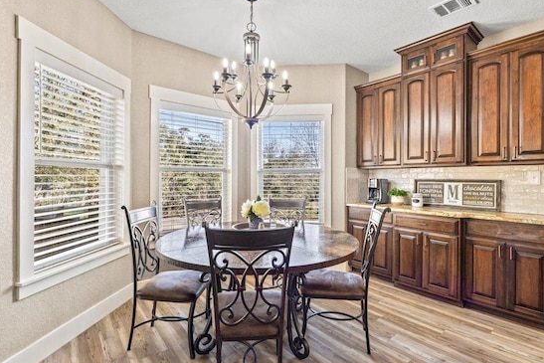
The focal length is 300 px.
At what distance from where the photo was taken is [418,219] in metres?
3.25

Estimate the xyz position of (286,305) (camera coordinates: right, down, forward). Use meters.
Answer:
(0.12, 0.94, 2.22)

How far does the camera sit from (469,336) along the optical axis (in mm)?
2362

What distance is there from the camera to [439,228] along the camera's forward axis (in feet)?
10.0

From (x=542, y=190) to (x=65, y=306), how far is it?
4.41 m

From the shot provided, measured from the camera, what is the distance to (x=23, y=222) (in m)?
2.08

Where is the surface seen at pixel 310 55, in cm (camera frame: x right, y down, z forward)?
(50, -162, 382)

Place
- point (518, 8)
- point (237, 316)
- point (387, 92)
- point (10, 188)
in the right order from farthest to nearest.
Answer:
point (387, 92), point (518, 8), point (10, 188), point (237, 316)

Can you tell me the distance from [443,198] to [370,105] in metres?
1.53

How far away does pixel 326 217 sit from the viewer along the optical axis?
13.5 feet

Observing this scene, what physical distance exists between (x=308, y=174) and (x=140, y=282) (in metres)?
2.49

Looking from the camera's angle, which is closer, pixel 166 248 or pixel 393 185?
pixel 166 248

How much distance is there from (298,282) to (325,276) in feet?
0.72

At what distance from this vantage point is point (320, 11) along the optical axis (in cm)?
284

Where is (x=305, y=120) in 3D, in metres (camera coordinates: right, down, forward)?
(0.48, -0.84, 4.15)

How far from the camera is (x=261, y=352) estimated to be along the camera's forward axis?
2198 millimetres

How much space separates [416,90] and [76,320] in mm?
4144

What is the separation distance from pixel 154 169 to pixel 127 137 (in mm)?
463

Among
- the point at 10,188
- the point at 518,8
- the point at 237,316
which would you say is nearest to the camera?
the point at 237,316

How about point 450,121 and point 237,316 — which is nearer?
point 237,316

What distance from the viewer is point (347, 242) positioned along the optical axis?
225 cm

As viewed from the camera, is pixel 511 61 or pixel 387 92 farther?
pixel 387 92

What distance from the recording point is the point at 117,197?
310 cm
